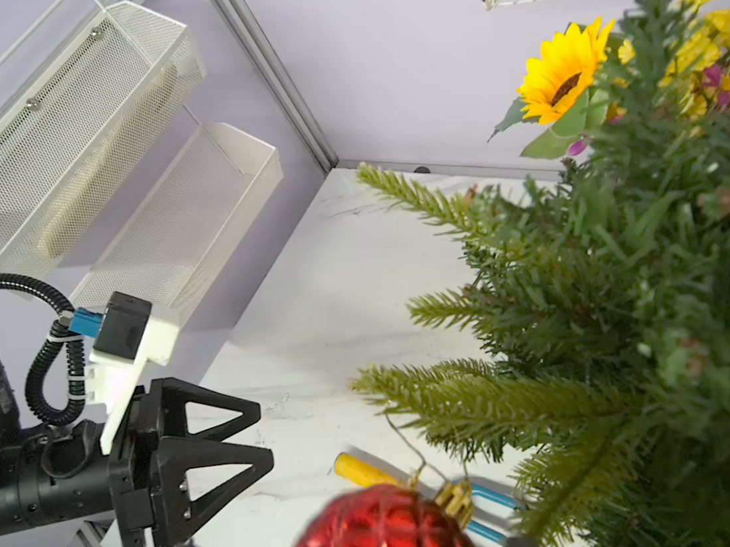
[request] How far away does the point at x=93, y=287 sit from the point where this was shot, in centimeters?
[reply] The depth is 57.6 cm.
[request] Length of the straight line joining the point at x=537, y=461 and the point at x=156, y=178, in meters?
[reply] Looks like 0.627 m.
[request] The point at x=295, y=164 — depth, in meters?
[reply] About 0.831 m from the camera.
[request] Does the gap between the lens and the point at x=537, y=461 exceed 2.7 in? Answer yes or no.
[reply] yes
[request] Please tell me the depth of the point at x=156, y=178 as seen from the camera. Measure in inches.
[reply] Maybe 24.9 in.
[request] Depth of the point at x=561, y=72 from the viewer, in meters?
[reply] I'd say 0.369 m.
